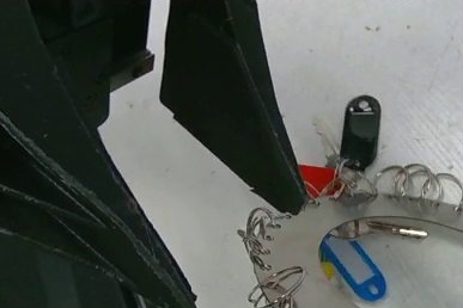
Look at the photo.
**How wide do my fingers need to spread to hold the black-framed key tag?**
1.9cm

